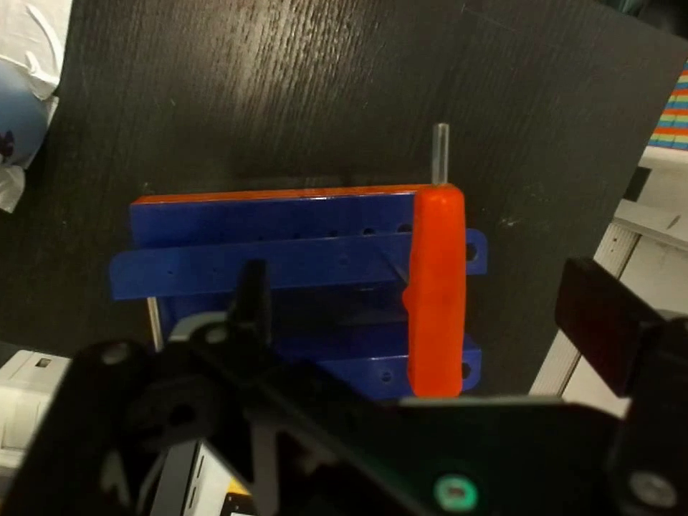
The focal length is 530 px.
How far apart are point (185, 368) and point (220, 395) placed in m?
0.010

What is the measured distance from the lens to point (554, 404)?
9.7 cm

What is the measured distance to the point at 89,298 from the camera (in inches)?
13.75

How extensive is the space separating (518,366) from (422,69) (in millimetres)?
240

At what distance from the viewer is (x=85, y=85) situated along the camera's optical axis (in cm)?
31.9

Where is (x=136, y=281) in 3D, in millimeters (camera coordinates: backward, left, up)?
(-231, 92, -10)

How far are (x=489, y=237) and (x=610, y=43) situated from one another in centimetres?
15.3

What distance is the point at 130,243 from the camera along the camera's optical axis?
0.343 meters

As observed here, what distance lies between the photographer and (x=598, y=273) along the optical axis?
0.489ft

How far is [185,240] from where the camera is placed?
24.7cm

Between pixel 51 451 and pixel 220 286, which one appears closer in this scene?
pixel 51 451

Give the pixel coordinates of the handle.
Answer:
(438, 294)

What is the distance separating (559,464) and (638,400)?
1.9cm

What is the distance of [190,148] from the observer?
1.103ft

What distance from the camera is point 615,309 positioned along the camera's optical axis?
0.439ft

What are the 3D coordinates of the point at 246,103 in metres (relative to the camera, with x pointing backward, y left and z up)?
(-0.334, 0.063, 0.099)

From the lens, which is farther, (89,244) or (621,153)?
(621,153)

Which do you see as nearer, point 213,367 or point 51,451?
point 51,451
